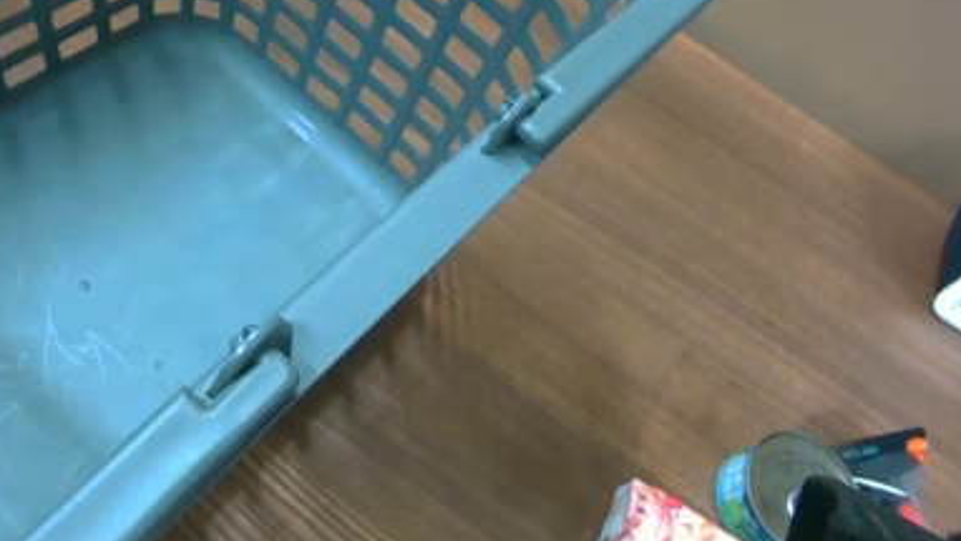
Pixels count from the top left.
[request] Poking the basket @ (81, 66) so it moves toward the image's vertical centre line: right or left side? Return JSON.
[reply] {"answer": "left"}
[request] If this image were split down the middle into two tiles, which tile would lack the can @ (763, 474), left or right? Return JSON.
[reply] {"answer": "left"}
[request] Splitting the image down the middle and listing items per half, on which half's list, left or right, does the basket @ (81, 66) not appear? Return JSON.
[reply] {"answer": "right"}
